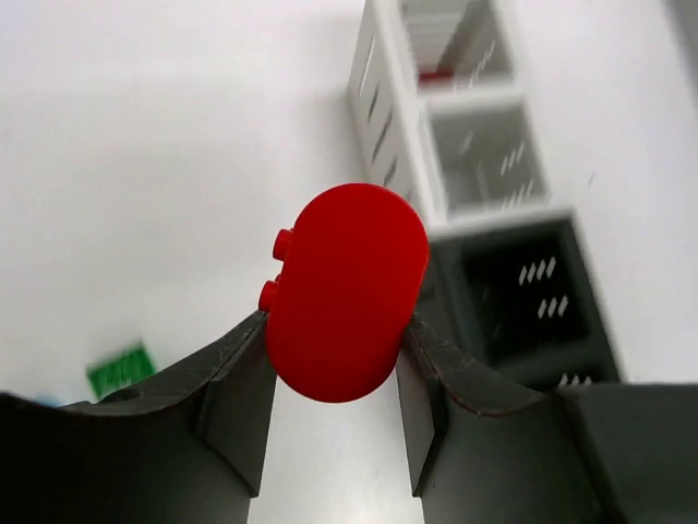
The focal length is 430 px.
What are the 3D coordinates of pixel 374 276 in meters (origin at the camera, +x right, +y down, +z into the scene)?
(0.006, 0.002, 0.121)

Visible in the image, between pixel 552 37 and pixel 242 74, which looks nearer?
pixel 242 74

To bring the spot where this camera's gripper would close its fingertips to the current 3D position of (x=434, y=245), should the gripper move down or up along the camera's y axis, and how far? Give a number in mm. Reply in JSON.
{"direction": "up", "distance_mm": 31}

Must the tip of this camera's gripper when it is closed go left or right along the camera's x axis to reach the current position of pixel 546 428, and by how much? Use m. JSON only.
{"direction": "right", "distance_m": 0.024}

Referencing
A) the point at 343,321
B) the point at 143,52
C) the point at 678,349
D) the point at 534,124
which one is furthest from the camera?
the point at 678,349

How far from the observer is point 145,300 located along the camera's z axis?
1.198 ft

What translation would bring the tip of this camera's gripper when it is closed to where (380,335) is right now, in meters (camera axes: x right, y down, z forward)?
(0.014, 0.003, -0.026)

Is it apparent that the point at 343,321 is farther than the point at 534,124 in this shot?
No

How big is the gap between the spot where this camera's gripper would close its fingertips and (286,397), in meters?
0.244

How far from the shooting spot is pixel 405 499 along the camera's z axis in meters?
0.368

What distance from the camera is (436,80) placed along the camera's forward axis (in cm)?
39.5

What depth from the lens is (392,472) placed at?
14.58 inches

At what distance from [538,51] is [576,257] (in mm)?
302

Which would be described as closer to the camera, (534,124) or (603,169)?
(534,124)

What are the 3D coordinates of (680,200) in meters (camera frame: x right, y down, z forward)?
(0.361, -0.075, 0.464)

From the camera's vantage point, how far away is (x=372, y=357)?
0.124m

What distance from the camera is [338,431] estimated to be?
37.0cm

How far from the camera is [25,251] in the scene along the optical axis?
1.176ft

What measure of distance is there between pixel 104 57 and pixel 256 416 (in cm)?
42.7

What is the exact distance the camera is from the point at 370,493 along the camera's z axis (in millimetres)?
365

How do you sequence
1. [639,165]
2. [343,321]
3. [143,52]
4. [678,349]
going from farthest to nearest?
[639,165]
[678,349]
[143,52]
[343,321]

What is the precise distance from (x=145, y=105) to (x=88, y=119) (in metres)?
0.051

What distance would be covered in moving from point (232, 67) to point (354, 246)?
0.370 meters

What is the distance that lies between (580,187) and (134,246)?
444 mm

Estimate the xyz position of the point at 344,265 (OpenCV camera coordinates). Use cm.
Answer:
(-0.2, -0.1, 12.1)

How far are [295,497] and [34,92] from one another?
1.400 ft

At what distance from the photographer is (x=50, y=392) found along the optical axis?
0.342 metres
